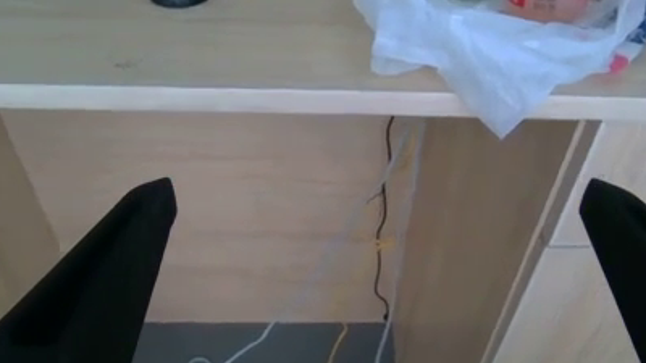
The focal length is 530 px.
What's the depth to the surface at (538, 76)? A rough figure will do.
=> The depth is 31 cm.
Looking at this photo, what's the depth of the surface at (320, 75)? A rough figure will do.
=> 37 cm, roughly.
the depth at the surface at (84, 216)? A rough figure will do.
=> 103 cm, roughly.
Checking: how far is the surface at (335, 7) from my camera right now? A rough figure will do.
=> The camera is 45 cm from the surface at (335, 7).
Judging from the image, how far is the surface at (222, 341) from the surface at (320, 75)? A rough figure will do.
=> Best guess: 98 cm.
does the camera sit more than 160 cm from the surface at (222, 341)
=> no
